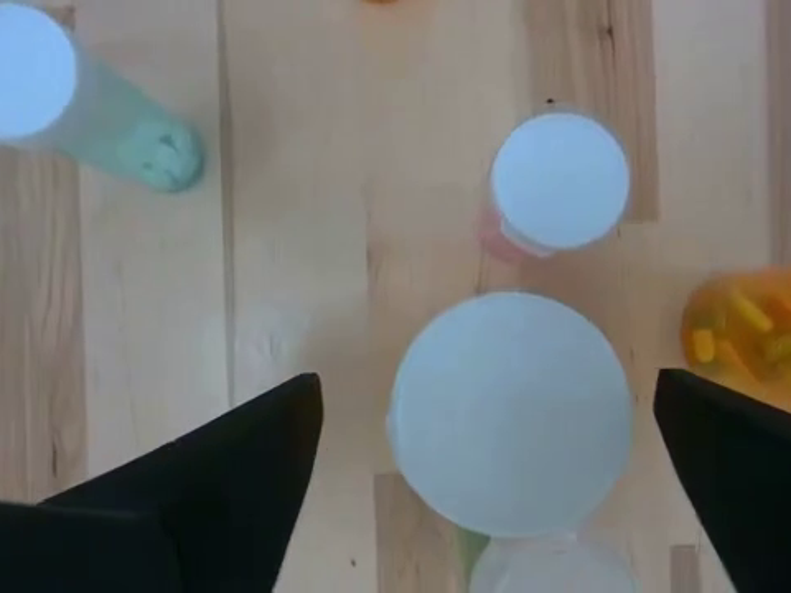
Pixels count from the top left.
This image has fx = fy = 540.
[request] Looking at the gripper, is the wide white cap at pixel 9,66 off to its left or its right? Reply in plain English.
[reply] Looks like left.
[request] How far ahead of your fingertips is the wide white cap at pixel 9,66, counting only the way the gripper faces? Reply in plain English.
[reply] Approx. 0.012 metres.
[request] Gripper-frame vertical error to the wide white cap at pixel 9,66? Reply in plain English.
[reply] Approximately 0.063 metres up.
